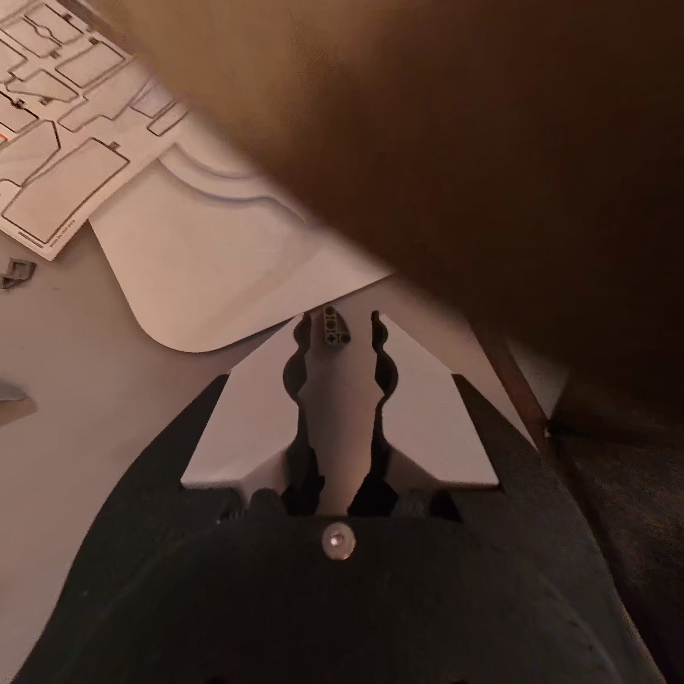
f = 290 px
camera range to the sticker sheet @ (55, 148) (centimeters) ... 14.2
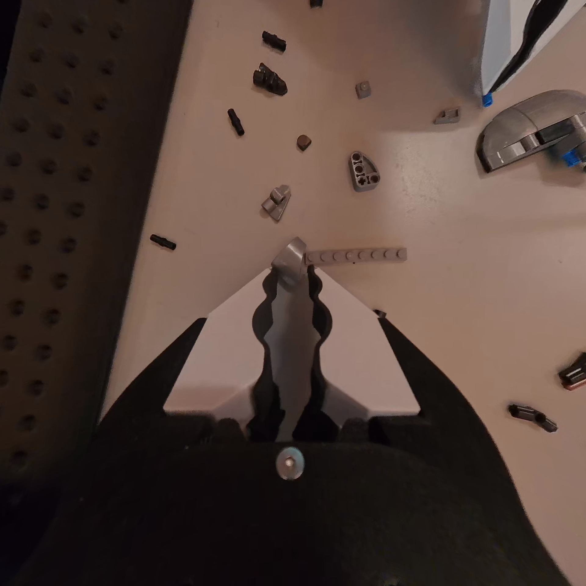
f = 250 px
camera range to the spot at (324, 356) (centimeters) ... 7.8
